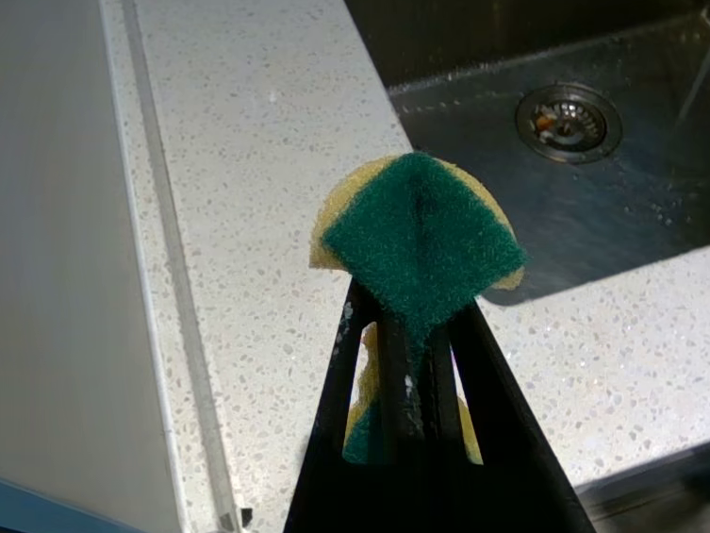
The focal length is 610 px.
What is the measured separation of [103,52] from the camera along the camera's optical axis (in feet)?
1.232

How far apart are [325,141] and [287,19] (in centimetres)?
12.9

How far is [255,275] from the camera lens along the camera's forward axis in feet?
1.176

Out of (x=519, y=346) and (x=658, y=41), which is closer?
(x=519, y=346)

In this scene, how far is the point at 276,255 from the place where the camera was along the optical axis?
366 millimetres

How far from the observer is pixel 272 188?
1.285 ft

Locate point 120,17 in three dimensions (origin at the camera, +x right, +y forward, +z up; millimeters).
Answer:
(-153, 405, 161)

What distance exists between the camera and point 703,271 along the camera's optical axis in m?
0.347

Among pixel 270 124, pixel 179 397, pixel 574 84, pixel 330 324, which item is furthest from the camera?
pixel 574 84

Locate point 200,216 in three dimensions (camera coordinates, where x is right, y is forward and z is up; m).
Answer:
(-0.095, 0.379, 0.030)

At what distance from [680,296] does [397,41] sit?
44.2 cm

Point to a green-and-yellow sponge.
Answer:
[420,231]

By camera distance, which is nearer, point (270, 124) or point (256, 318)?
point (256, 318)

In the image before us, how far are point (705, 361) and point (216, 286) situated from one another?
26.9 cm

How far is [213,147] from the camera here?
1.341 ft

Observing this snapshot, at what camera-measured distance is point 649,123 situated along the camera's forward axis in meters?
0.702

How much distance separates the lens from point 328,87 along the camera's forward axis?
0.440 meters

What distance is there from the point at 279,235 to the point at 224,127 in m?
0.096
